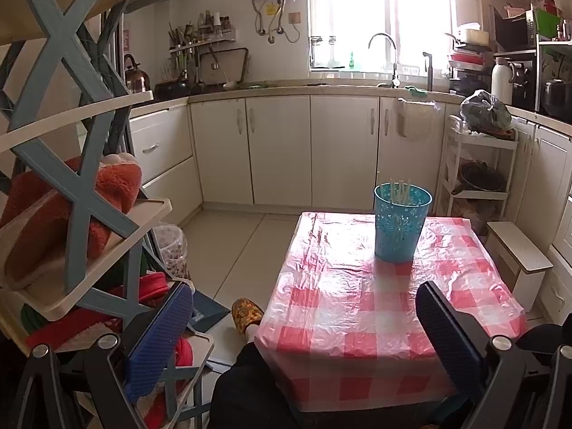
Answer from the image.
[request] How long is the blue basket physically?
[reply] 19.9 cm end to end.
[request] Would you mind estimating how wide the blue basket is?
[reply] Somewhere near 11.4 cm.
[request] If I'm looking through this camera, how far away is the blue basket?
[reply] Roughly 58.4 cm.
